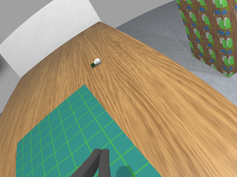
The bulb located at (96,62) is how far from the camera? Reply in plain English. Answer: 19.0 inches from the camera.
Which is nearer to us in this shot, point (135,42) or point (34,141)? Reply in plain English. Answer: Point (34,141) is closest.
Which of the two, point (146,128) or point (208,0), is further from the camera? Reply in plain English. Answer: Point (208,0).
